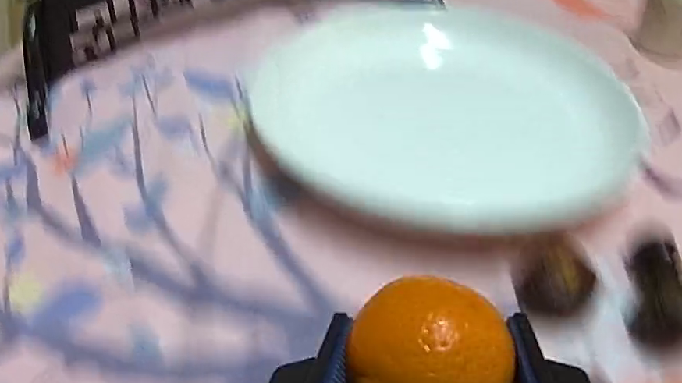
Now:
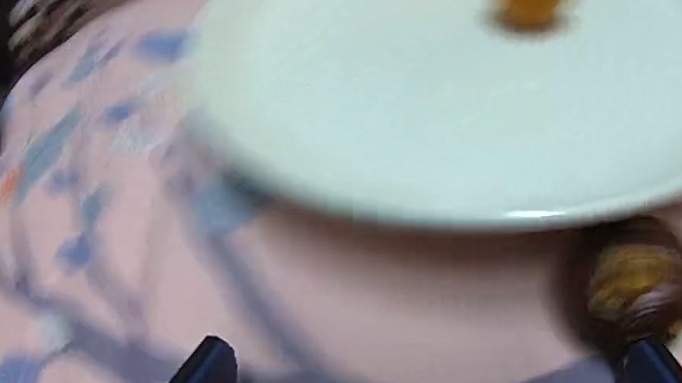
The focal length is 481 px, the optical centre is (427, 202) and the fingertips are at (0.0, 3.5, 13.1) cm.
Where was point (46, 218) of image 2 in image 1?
[109, 190]
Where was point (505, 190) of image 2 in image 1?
[456, 206]
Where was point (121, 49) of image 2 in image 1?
[168, 76]
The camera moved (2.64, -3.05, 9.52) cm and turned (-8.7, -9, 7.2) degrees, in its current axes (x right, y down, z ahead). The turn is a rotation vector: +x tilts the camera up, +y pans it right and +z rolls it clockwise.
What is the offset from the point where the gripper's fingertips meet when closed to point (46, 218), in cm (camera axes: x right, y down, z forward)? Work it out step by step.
In image 1: (109, 190)
Lens distortion: too large to triangulate
Depth ≈ 17.4 cm
Right of the camera ≈ -18.0 cm
Down from the camera ≈ 0.7 cm
Offset = (right, down, depth) − fingertips = (-18.0, 0.7, 17.4) − (0.0, 3.5, 13.1) = (-18.0, -2.8, 4.3) cm
Is that point where the fingertips would close? no
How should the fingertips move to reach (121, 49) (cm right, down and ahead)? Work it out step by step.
In image 1: (168, 76)
Lens distortion: too large to triangulate
Depth ≈ 23.9 cm
Right of the camera ≈ -18.7 cm
Down from the camera ≈ -9.3 cm
Offset = (right, down, depth) − fingertips = (-18.7, -9.3, 23.9) − (0.0, 3.5, 13.1) = (-18.7, -12.8, 10.8) cm
Is that point where the fingertips would close? no
